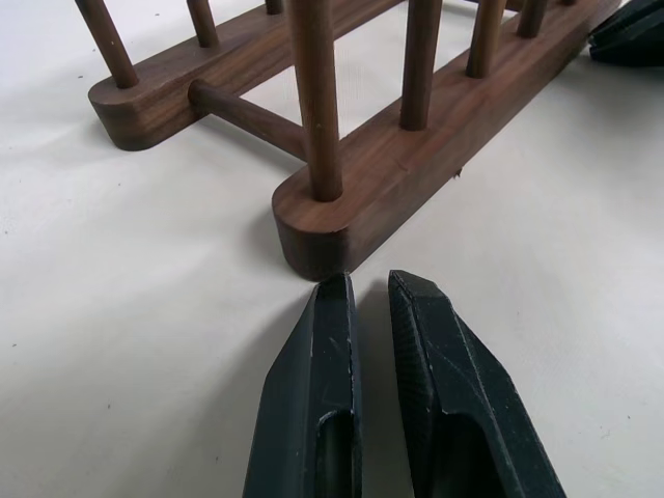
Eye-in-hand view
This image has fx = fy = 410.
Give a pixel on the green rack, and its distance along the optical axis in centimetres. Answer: no green rack visible
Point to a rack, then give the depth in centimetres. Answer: (414, 166), 11.0 centimeters
